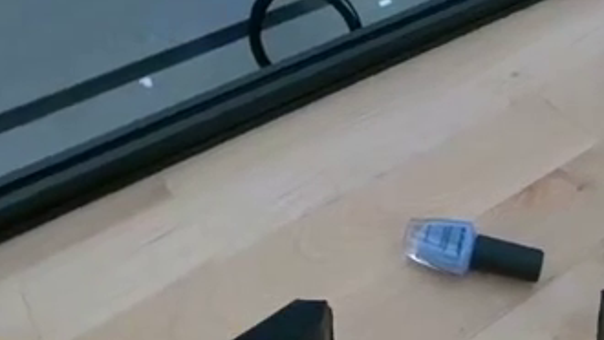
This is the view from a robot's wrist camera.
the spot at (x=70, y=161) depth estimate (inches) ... 11.9
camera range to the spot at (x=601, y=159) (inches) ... 11.5
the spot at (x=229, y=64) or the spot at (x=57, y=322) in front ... spot at (x=57, y=322)
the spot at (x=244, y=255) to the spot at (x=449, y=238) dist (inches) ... 3.7
